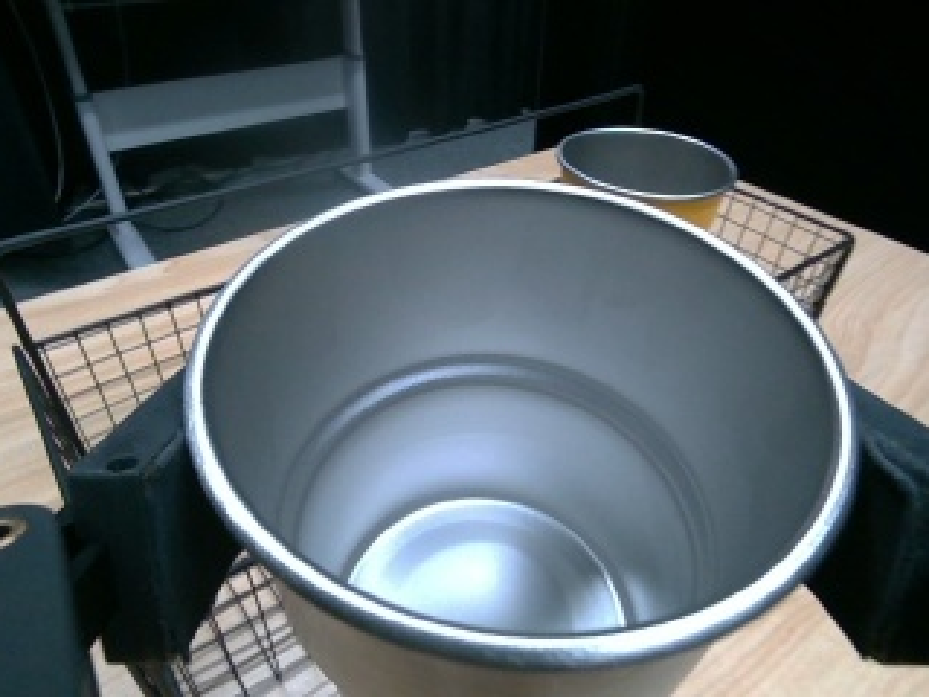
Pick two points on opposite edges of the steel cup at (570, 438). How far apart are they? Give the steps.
True size ~ 6.5 cm
Edge pixels: (187, 438), (854, 438)
Apparent size = 854 - 187 = 667 px
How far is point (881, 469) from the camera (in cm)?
6.5
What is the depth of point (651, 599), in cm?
11.1
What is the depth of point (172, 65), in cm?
180.7
